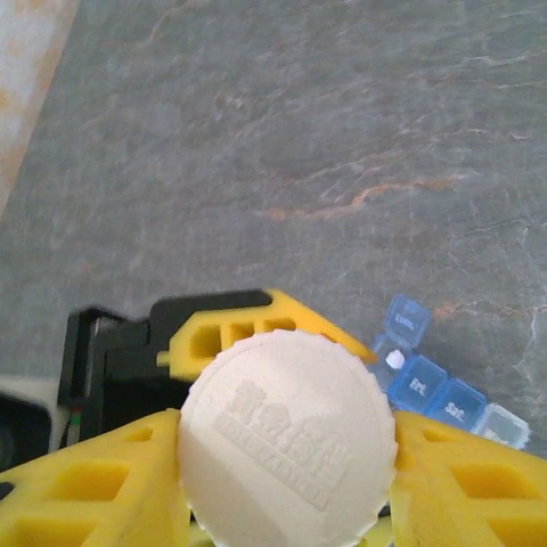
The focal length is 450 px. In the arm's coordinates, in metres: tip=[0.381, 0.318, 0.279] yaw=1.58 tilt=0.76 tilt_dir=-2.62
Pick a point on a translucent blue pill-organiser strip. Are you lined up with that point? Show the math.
Translucent blue pill-organiser strip: at (440, 393)
Going straight down, the gripper lands at: (292, 437)
Error right in the picture ≈ 0.000 m
Error up in the picture ≈ -0.010 m (measured in the arm's xy plane; from this camera angle, the point appears above the landing spot)
Picture right, in the arm's axes = (cos(yaw), sin(yaw)) = (cos(1.58), sin(1.58)) = (-0.009, 1.000)
Picture up, in the arm's axes = (-sin(yaw), cos(yaw)) = (-1.000, -0.009)
Move = error right × picture right + error up × picture up = 0.000 × (-0.009, 1.000) + (-0.010) × (-1.000, -0.009) = (0.010, 0.000) m
Target = tip + move = (0.381, 0.318) + (0.010, 0.000) = (0.391, 0.318) m
Distance to move = √(0.010² + 0.000²) = 0.010 m
Lined up (within 0.02 m)? 0.010 < 0.02, so yes
